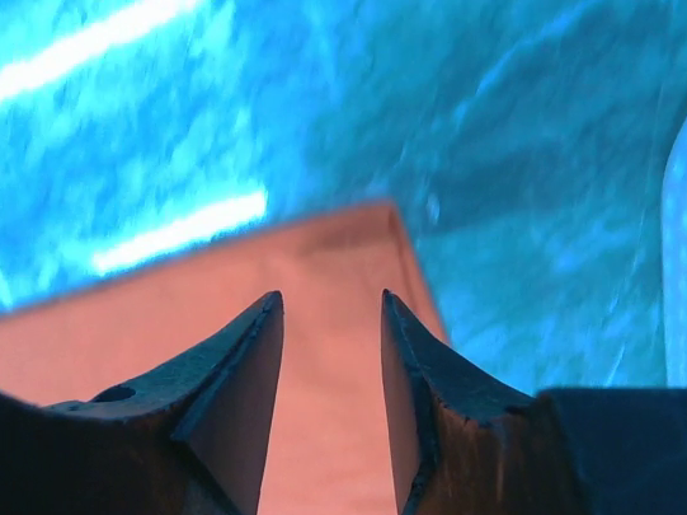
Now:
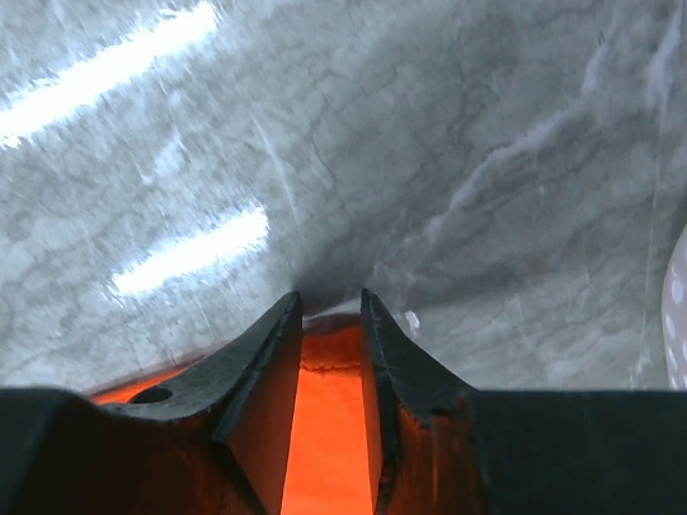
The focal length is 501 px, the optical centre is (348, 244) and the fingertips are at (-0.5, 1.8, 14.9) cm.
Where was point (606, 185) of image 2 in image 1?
[619, 76]
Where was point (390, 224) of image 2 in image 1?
[421, 107]
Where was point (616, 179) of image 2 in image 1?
[628, 72]
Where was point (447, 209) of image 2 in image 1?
[474, 94]
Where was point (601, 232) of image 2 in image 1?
[610, 125]
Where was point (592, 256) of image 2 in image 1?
[601, 148]
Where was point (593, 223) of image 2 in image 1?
[604, 116]
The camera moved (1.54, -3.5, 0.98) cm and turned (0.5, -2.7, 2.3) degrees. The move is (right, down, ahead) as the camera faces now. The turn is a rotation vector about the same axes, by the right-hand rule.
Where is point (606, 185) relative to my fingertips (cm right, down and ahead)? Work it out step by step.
Same point in image 1: (619, 76)
Lens distortion: small
With the camera's turn undone = (619, 76) rotated by (-0.5, 2.7, -2.3) degrees = (642, 65)
Shift in y = 65 − 185 = -120 px
Pixels from centre = 65 − 244 = -179 px
Depth = (focal length × move down − pixels from centre × move ahead) / shift = (501 × (-3.5) − (-179) × 0.98) / (-120) = (-1753.5 − (-175.42)) / (-120) = -1578.08 / (-120) = 13.2 cm
Right of the camera = (x − centre x) × depth / focal length = (606 − 348) × 13.2 / 501 = 6.8 cm
Down from the camera = (y − centre y) × depth / focal length = (185 − 244) × 13.2 / 501 = -1.6 cm
From the fingertips = (right, down, depth) − fingertips = (6.8, -1.6, 13.2) − (-0.5, 1.8, 14.9) = (7.3, -3.4, -1.7) cm
Between the fingers? no
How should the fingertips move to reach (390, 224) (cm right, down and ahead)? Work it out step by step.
Same point in image 1: (421, 107)
Lens distortion: small
With the camera's turn undone = (421, 107) rotated by (-0.5, 2.7, -2.3) degrees = (440, 107)
Shift in y = 107 − 224 = -117 px
Pixels from centre = 107 − 244 = -137 px
Depth = (focal length × move down − pixels from centre × move ahead) / shift = (501 × (-3.5) − (-137) × 0.98) / (-117) = (-1753.5 − (-134.26)) / (-117) = -1619.24 / (-117) = 13.8 cm
Right of the camera = (x − centre x) × depth / focal length = (390 − 348) × 13.8 / 501 = 1.2 cm
Down from the camera = (y − centre y) × depth / focal length = (224 − 244) × 13.8 / 501 = -0.6 cm
From the fingertips = (right, down, depth) − fingertips = (1.2, -0.6, 13.8) − (-0.5, 1.8, 14.9) = (1.7, -2.4, -1.1) cm
Between the fingers? no
